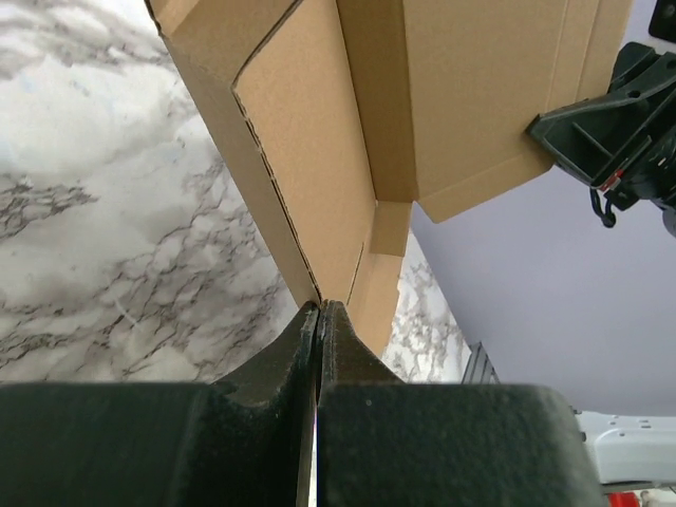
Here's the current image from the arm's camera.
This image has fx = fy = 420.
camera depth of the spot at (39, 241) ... 21.9 cm.
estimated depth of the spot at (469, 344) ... 81.0 cm.
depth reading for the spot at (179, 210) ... 30.8 cm.
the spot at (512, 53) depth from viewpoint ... 24.2 cm.
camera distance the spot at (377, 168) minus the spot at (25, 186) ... 7.5 cm.
